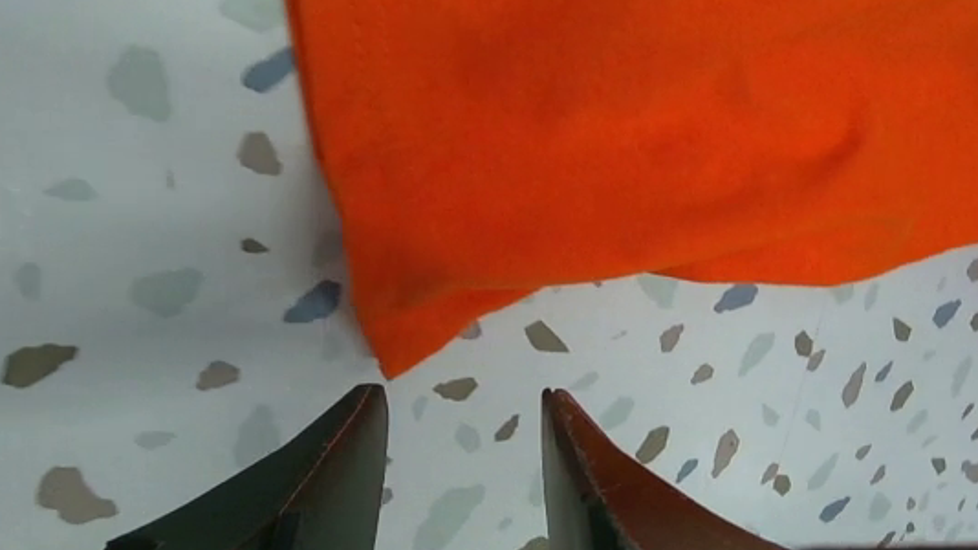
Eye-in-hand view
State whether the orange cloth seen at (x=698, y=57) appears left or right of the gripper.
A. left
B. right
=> B
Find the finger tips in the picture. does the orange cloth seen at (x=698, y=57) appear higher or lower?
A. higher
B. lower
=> A
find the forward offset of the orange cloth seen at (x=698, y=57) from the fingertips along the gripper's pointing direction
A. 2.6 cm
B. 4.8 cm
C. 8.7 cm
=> C
